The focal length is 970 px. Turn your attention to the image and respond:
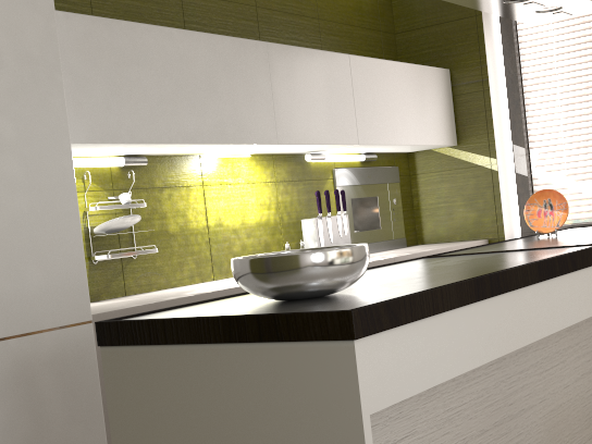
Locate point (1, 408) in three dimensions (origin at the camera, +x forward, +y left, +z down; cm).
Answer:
(270, 82, 52)

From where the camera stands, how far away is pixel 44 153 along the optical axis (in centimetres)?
291

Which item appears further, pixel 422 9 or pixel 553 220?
pixel 422 9

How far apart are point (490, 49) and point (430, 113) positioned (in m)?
0.55

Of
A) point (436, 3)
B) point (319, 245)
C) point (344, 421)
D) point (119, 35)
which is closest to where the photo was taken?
point (344, 421)

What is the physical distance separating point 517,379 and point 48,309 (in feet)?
4.56

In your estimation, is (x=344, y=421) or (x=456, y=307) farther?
(x=456, y=307)

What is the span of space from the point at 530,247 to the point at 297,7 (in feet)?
7.16

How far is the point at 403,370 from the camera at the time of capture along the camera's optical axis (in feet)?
6.04

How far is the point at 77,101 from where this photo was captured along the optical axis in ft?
10.5

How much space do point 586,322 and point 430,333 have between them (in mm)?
1519

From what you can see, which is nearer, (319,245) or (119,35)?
(119,35)

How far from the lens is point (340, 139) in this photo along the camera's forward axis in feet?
14.7

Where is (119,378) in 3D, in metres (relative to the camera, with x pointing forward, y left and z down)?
(2.07, 0.38, 0.33)

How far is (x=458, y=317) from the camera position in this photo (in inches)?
80.7

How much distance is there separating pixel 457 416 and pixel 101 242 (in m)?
1.74

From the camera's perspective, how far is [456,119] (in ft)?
17.9

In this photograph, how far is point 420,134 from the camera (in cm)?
511

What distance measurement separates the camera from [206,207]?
418 centimetres

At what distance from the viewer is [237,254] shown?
14.2 ft

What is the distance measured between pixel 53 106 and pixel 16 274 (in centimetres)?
53

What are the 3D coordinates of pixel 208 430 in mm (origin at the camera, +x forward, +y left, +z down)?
(1930, 175, 418)

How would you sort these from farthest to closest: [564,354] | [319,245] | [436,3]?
[436,3]
[319,245]
[564,354]
